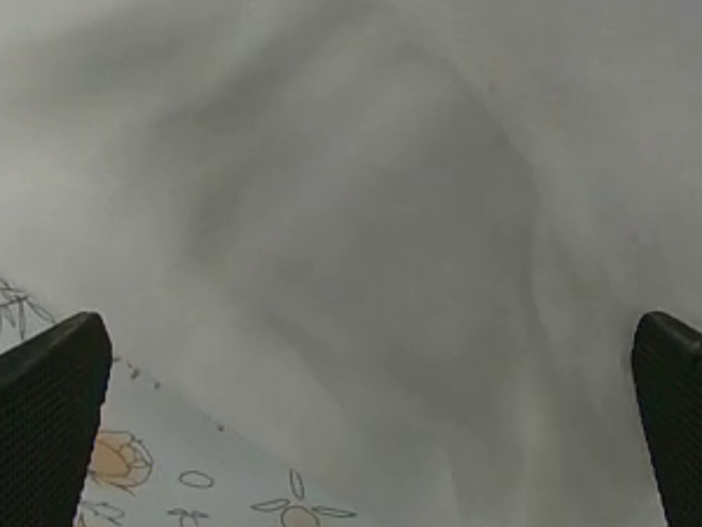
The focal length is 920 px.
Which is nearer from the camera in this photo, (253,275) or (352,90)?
(352,90)

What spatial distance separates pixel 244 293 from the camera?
18.4cm

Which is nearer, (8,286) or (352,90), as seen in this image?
(352,90)

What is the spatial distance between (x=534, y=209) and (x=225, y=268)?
62 mm

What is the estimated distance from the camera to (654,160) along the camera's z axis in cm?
14.9

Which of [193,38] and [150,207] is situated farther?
[150,207]

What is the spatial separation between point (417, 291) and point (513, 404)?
30 millimetres

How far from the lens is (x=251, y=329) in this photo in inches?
7.36

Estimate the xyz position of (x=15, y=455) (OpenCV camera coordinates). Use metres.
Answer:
(-0.040, 0.023, 0.113)

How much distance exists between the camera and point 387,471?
0.635 ft

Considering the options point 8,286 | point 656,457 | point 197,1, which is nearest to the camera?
point 656,457

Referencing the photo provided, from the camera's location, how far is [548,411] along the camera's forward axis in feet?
0.578

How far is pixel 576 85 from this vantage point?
0.148 metres

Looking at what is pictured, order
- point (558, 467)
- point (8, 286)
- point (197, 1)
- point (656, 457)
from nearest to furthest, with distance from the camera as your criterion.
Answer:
point (656, 457) < point (197, 1) < point (558, 467) < point (8, 286)

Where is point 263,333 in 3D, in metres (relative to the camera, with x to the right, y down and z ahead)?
(-0.018, 0.014, 0.187)

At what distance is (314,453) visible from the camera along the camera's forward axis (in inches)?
7.76

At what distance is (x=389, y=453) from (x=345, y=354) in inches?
0.97

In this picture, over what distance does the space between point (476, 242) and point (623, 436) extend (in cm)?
4.6

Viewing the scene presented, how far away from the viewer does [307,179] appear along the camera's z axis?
170 millimetres

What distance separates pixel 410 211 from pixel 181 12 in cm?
5.4

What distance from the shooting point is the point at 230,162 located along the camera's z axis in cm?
17.4

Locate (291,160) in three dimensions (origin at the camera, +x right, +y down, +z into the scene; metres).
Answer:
(-0.011, -0.019, 0.170)
